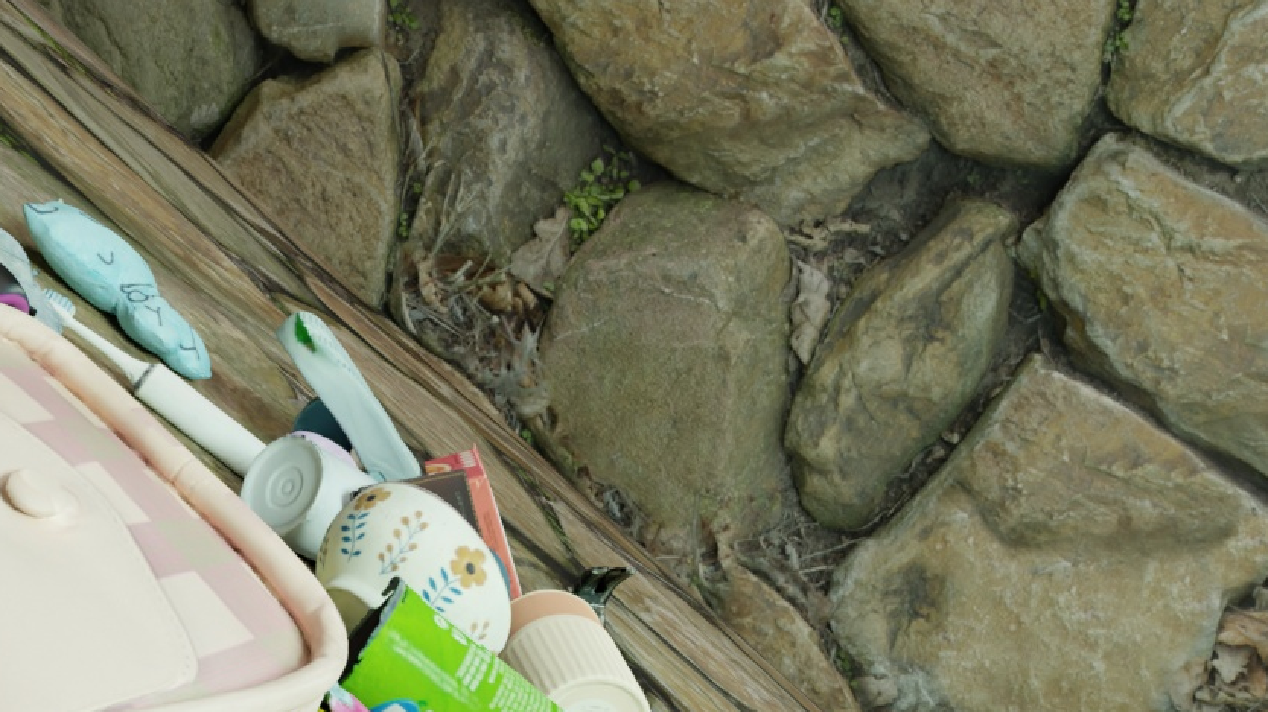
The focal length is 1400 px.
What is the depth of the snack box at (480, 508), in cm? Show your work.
Opposite edges: (461, 451), (513, 598)
Actual span across the view: about 11.8 cm
Span in pixels = sqrt((513 - 461)^2 + (598 - 451)^2) = 156 px
Distance = focal length * actual span / span in pixels = 1400 * 11.8 / 156 = 105.9 cm
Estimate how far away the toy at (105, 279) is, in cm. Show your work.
Opposite edges: (24, 204), (210, 365)
Actual span across the view: about 17.7 cm
Span in pixels = sqrt((210 - 24)^2 + (365 - 204)^2) = 246 px
Distance = focal length * actual span / span in pixels = 1400 * 17.7 / 246 = 100.7 cm
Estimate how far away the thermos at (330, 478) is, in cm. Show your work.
Opposite edges: (242, 489), (507, 539)
Actual span across the view: about 17.2 cm
Span in pixels = sqrt((507 - 242)^2 + (539 - 489)^2) = 270 px
Distance = focal length * actual span / span in pixels = 1400 * 17.2 / 270 = 89.2 cm
